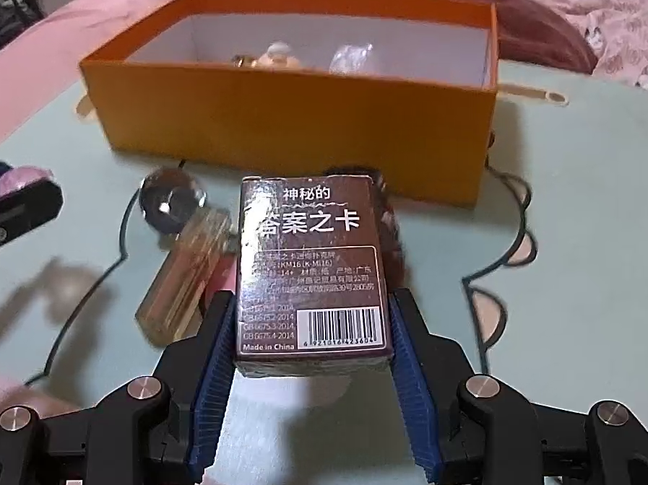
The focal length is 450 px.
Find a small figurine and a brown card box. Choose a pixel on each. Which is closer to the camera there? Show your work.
Small figurine: pixel (276, 55), depth ~ 29.4 cm
Brown card box: pixel (312, 268), depth ~ 11.6 cm
Compare the depths: 11.6 < 29.4
Answer: brown card box
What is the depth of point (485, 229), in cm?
20.4
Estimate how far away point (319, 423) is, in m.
0.143
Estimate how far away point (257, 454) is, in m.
0.135
